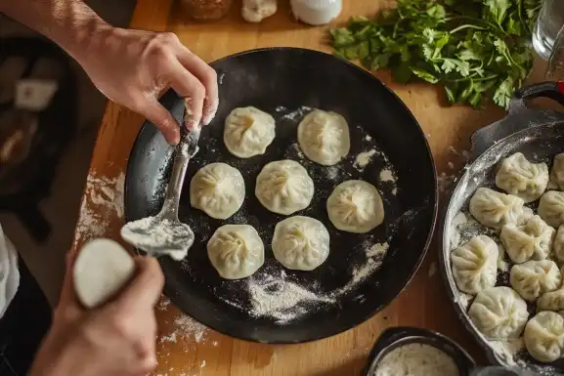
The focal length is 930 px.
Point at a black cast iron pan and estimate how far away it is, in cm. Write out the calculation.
Location: (348, 250)
Opposite edges: (204, 323), (377, 80)
Size in the image = √((377 − 204)² + (323 − 80)²) = 298 px
Actual size ≈ 31.3 cm
Distance from the camera = focal length × actual size ÷ size in the image = 930 × 31.3 ÷ 298 = 97.7 cm
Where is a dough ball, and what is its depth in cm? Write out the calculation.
Location: (102, 271)
Opposite edges: (83, 304), (117, 243)
Size in the image = √((117 − 83)² + (304 − 243)²) = 70 px
Actual size ≈ 6.0 cm
Distance from the camera = focal length × actual size ÷ size in the image = 930 × 6.0 ÷ 70 = 79.7 cm
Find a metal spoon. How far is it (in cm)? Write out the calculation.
Location: (167, 219)
Opposite edges: (152, 256), (194, 130)
Size in the image = √((194 − 152)² + (256 − 130)²) = 133 px
Actual size ≈ 12.7 cm
Distance from the camera = focal length × actual size ÷ size in the image = 930 × 12.7 ÷ 133 = 88.8 cm
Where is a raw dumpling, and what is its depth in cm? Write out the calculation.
Location: (498, 313)
Opposite edges: (472, 304), (526, 322)
Size in the image = √((526 − 472)² + (322 − 304)²) = 57 px
Actual size ≈ 5.5 cm
Distance from the camera = focal length × actual size ÷ size in the image = 930 × 5.5 ÷ 57 = 89.7 cm
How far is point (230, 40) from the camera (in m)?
1.05
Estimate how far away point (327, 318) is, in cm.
91.3
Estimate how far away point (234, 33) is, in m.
1.06
